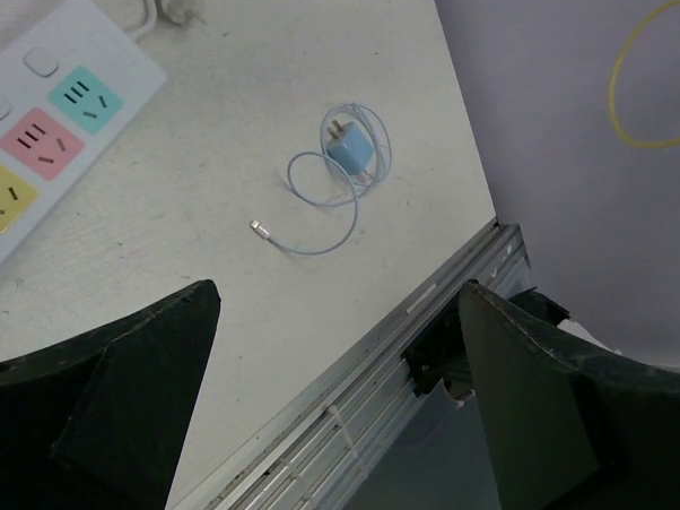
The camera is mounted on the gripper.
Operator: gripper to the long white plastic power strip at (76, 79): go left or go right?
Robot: It's left for the long white plastic power strip at (76, 79).
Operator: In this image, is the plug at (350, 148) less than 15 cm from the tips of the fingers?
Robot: No.
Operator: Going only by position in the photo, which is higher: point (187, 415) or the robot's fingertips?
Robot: In the photo, the robot's fingertips appear higher than point (187, 415).
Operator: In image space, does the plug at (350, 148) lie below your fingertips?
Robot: No.
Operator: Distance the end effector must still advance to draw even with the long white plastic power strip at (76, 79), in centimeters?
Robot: The long white plastic power strip at (76, 79): 18.3 cm.
